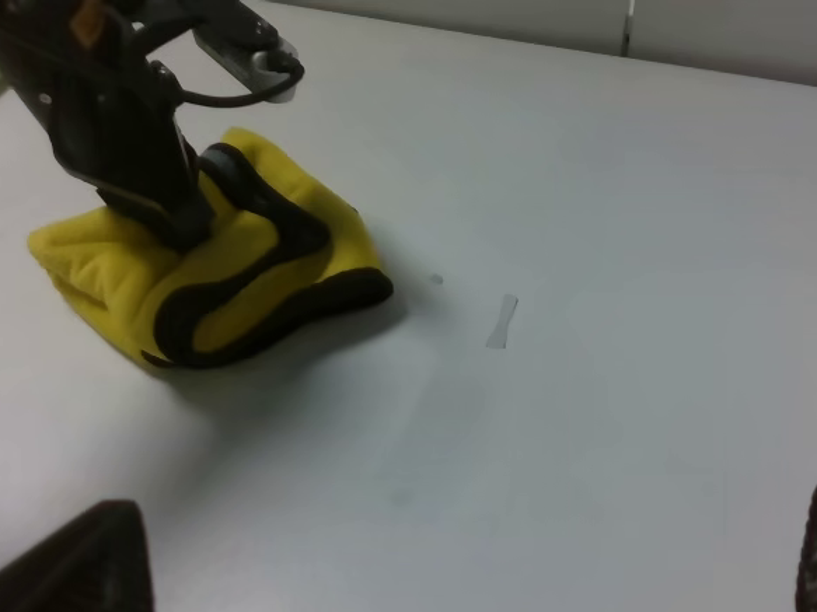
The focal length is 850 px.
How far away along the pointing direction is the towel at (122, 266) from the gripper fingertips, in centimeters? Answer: 31.1 cm
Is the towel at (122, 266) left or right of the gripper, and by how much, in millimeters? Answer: 153 mm left
